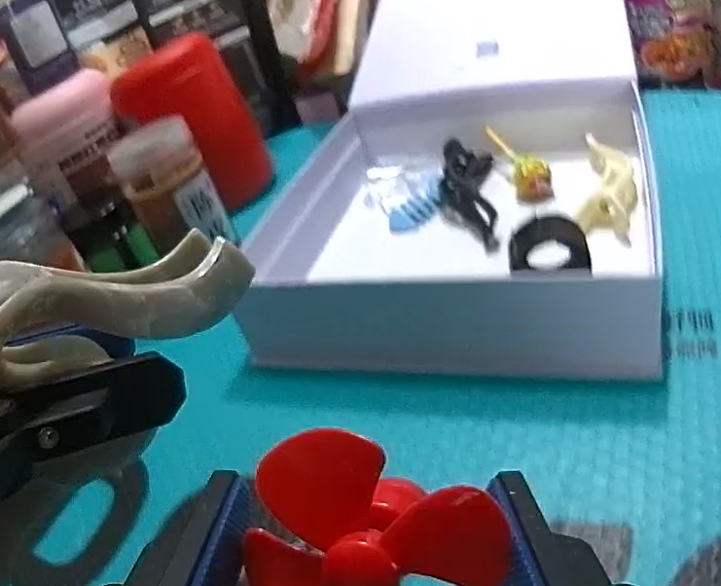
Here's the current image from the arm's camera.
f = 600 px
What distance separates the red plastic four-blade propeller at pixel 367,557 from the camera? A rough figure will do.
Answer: Depth: 4 inches.
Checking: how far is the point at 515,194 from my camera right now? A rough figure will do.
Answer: The camera is 16 inches from the point at 515,194.
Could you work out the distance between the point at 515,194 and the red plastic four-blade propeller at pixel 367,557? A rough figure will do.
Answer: Around 13 inches.
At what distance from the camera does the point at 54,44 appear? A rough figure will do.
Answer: 18 inches, roughly.
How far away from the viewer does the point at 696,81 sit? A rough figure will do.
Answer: I'd say 20 inches.
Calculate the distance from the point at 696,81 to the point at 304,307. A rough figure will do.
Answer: Roughly 18 inches.
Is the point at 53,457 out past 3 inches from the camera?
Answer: yes
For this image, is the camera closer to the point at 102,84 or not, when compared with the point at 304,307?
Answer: no
